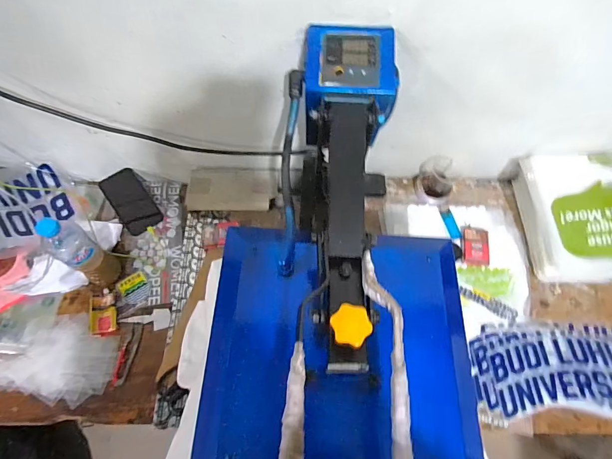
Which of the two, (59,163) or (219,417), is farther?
(59,163)

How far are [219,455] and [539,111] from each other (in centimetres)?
80.4

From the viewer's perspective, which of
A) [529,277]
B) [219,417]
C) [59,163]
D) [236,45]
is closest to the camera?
[219,417]

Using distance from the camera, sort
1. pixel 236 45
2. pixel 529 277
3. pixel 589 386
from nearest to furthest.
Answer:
1. pixel 236 45
2. pixel 589 386
3. pixel 529 277

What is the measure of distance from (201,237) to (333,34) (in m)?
0.469

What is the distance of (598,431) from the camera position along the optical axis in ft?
2.133

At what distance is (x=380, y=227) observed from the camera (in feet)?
2.658

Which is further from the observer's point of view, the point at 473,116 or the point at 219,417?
the point at 473,116

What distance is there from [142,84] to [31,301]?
50.8cm

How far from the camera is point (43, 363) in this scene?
2.363 ft

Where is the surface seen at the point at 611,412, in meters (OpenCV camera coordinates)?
(0.552, 0.332, 0.653)

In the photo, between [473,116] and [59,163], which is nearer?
[473,116]

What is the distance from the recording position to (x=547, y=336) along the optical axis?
71.1cm

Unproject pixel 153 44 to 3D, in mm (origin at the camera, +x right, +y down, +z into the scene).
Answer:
(-258, -313, 610)

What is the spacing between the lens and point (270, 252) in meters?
0.556

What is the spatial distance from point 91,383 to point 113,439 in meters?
0.871

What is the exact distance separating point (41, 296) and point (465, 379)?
2.705ft

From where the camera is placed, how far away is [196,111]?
2.275ft

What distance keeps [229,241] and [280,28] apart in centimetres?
37.2

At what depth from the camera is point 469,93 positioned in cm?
70.8

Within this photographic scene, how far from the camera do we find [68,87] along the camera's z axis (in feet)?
2.188

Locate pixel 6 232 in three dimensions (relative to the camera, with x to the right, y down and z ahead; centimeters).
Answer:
(-61.9, 0.6, 74.6)

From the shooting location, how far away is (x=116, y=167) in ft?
2.840
